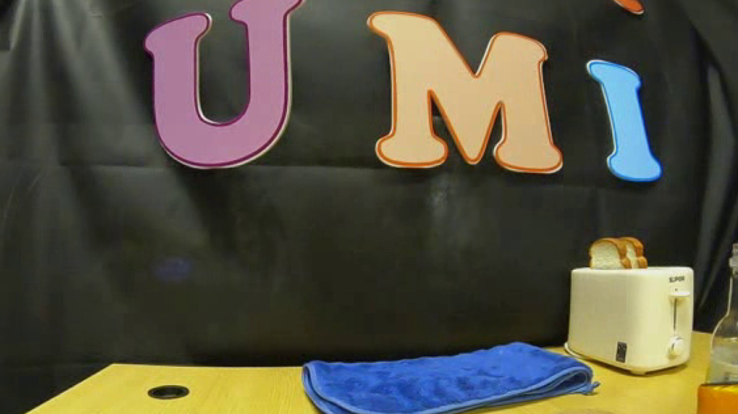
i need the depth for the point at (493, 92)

~0.659 metres

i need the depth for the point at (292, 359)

~0.585 metres

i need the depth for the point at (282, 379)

~0.512 metres

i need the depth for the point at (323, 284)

~0.599 metres

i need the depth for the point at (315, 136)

~0.610 metres

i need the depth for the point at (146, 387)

~0.435 metres

